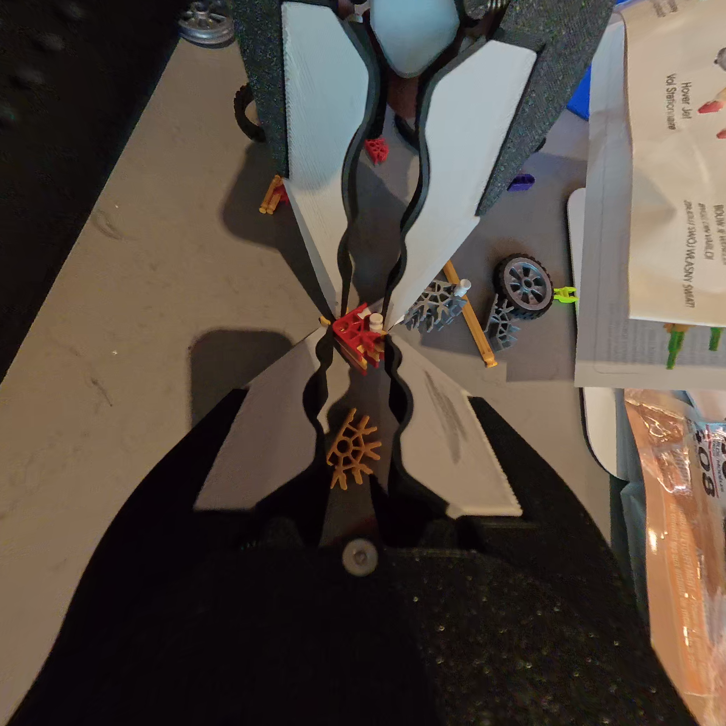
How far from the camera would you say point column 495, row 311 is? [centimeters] About 19.5 cm.
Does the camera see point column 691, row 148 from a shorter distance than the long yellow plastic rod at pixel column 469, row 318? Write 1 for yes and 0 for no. 1
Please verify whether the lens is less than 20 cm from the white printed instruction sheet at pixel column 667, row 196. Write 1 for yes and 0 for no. 1
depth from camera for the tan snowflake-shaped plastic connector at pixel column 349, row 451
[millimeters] About 145 mm.
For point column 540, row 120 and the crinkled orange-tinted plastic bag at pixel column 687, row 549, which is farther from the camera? The crinkled orange-tinted plastic bag at pixel column 687, row 549.
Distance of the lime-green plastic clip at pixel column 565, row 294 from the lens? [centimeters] About 21.4 cm.
